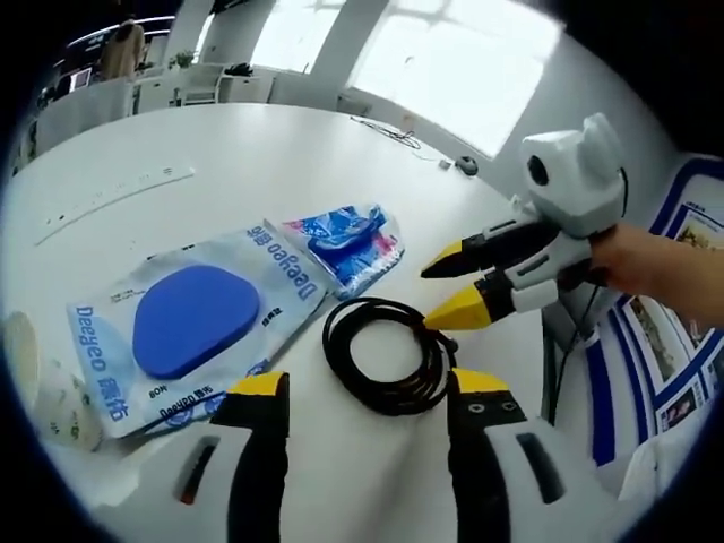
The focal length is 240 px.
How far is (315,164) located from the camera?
1.401ft

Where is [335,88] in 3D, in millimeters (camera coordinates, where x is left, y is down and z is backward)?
(377, -2042, -2119)

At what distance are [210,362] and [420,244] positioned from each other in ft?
1.029

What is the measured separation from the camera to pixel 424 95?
1758 millimetres

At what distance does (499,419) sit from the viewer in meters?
0.063

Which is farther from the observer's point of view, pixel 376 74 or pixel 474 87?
pixel 376 74

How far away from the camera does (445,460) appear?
0.138 m

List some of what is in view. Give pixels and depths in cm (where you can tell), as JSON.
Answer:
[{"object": "coiled black cable", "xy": [382, 354]}, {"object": "round white table", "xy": [339, 147], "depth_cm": 57.6}, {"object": "flat wet-wipe pack", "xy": [192, 322], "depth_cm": 13.0}]

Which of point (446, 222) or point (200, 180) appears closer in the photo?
point (200, 180)

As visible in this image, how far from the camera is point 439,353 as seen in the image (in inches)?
7.95

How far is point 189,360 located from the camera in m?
0.114

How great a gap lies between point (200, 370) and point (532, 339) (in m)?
0.423

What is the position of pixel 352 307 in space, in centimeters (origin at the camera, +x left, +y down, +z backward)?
(1.5, 3.5, -22.0)

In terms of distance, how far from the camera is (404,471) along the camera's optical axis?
12.5 cm

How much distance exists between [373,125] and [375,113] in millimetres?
1151

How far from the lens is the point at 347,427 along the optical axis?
139 mm

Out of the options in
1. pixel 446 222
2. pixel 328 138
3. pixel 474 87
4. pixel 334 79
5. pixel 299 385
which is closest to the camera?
pixel 299 385

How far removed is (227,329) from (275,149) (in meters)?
0.406
